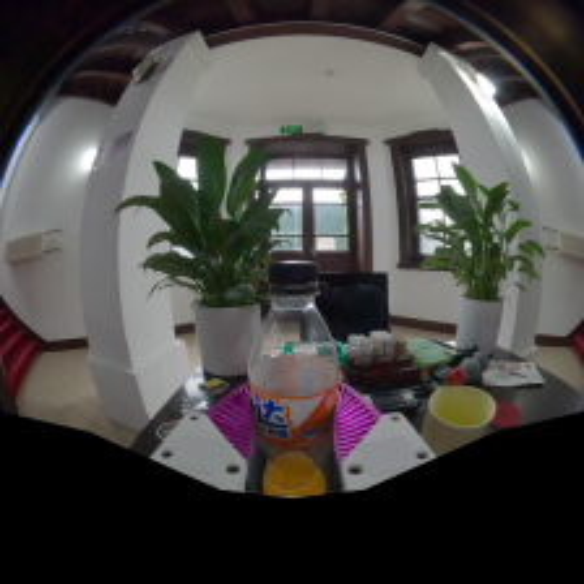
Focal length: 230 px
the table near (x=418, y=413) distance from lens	0.29 m
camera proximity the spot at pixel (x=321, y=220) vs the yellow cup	the yellow cup
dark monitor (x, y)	(x=353, y=303)
